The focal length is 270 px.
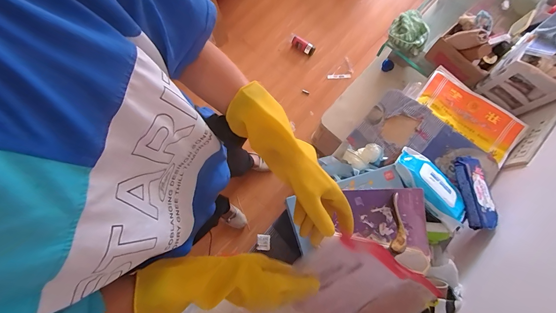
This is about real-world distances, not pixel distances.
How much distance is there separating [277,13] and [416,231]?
4.848ft

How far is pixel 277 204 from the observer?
1.368m

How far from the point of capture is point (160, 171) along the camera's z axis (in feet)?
1.091

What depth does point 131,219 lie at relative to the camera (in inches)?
11.40

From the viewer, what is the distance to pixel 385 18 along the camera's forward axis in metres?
1.555

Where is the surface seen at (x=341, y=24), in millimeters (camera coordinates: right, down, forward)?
(375, -775, 1582)

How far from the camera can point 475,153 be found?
653 millimetres

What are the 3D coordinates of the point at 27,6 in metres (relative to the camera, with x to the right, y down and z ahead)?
(-0.159, -0.095, 0.172)

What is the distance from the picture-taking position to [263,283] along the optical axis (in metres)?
0.400

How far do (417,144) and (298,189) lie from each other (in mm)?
425

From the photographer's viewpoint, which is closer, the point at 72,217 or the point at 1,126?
the point at 1,126

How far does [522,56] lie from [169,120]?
945mm

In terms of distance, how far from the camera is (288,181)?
14.90 inches

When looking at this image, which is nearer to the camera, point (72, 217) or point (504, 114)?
point (72, 217)

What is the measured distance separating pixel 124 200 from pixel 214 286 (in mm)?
189

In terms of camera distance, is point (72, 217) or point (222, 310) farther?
point (222, 310)

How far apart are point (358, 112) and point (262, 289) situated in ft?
2.709

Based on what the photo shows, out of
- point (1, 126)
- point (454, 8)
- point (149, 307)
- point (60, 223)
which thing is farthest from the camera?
point (454, 8)

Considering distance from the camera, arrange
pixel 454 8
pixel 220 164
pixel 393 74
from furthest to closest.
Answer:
pixel 454 8, pixel 393 74, pixel 220 164

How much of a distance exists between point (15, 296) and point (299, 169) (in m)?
0.300

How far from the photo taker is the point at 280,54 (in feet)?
4.929

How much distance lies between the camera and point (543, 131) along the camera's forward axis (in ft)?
2.296

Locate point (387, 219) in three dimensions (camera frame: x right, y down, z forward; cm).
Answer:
(22.1, 12.8, 54.4)
